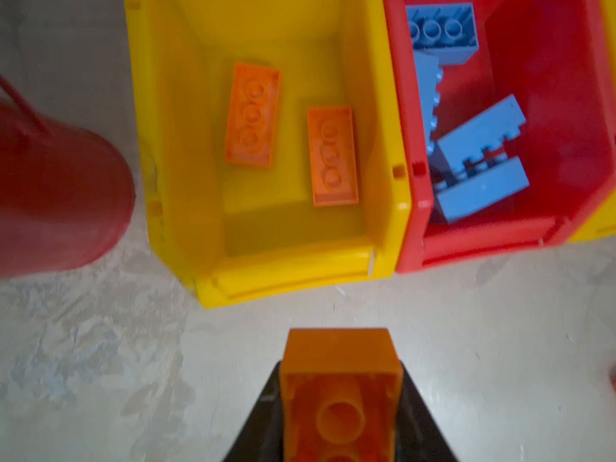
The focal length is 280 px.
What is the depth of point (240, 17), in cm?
18.3
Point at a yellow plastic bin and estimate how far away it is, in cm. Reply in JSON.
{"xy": [241, 235], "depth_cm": 20.3}
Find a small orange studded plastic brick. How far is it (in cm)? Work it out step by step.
Location: (255, 87)
Edges: (247, 165), (258, 66)
Size in the image = sqrt((258 - 247)^2 + (165 - 66)^2) = 100 px
Real size ≈ 6.5 cm
Depth = focal length * real size / size in the image = 280 * 6.5 / 100 = 18.2 cm
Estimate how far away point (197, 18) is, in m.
0.178
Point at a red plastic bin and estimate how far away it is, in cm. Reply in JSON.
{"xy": [537, 11], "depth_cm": 17.9}
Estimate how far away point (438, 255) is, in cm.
18.4
